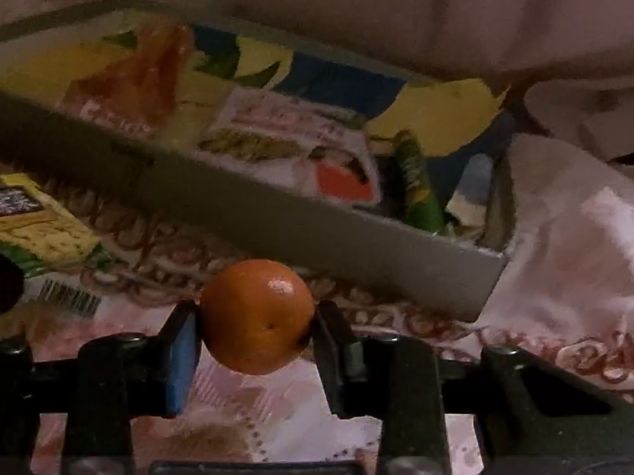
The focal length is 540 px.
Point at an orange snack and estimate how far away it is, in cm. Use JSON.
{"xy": [256, 308], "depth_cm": 13.0}
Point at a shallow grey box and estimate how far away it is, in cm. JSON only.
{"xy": [450, 275], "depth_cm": 20.3}
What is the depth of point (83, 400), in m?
0.072
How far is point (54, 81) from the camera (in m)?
0.363
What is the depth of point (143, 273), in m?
0.224
